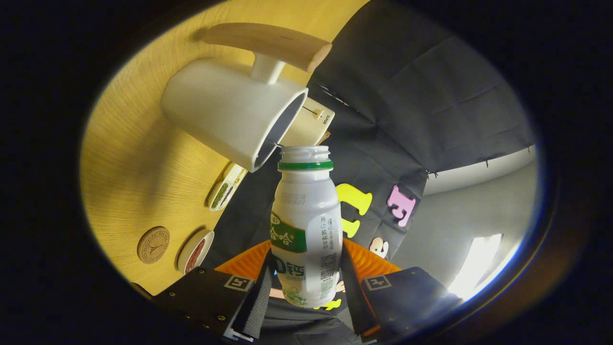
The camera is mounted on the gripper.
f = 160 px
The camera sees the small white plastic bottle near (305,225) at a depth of 4 inches.
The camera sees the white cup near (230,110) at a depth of 4 inches.
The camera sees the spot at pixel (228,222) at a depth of 28 inches.
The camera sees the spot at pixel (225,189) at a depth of 15 inches.
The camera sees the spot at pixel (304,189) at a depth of 4 inches.
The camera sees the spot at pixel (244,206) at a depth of 30 inches.
